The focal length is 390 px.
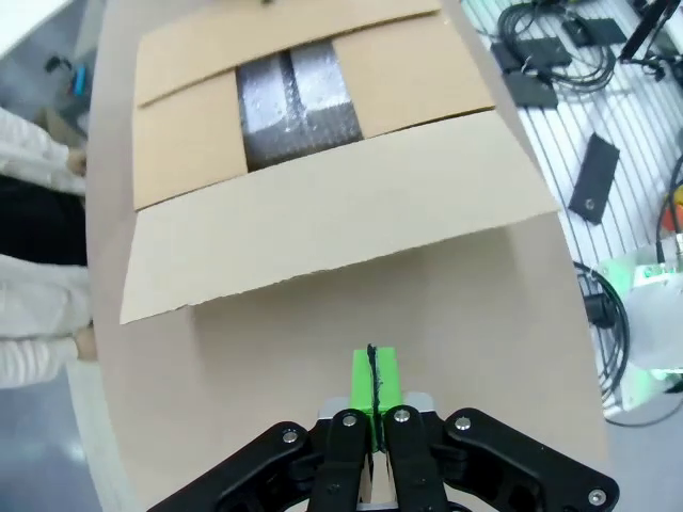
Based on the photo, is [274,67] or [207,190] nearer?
[207,190]

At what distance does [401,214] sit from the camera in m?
0.264

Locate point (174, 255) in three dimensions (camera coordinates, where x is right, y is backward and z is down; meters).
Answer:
(-0.132, -0.294, -0.004)

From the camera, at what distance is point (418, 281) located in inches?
15.73

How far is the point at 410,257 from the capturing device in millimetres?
405

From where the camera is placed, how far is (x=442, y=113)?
12.51 inches

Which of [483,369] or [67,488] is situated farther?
[67,488]

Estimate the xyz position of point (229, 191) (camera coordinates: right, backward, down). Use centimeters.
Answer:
(-9.4, -32.2, -5.9)

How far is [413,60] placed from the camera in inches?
13.02

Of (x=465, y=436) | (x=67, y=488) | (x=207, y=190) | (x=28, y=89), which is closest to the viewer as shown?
(x=465, y=436)

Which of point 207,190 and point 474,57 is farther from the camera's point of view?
point 474,57

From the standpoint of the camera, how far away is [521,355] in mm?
370

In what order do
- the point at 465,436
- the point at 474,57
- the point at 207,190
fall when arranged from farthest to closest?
1. the point at 474,57
2. the point at 207,190
3. the point at 465,436

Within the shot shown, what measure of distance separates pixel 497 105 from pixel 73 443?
203.1 cm

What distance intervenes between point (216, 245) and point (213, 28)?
0.869ft

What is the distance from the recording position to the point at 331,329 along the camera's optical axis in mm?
404

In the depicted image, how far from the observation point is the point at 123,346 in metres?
0.436

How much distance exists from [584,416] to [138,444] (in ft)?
1.768

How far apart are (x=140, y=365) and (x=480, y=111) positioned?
475mm

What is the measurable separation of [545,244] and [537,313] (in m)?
0.076

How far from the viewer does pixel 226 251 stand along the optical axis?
283 mm

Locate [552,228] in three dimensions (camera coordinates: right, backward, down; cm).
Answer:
(24.0, -38.8, -3.5)

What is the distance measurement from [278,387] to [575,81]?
2.171ft
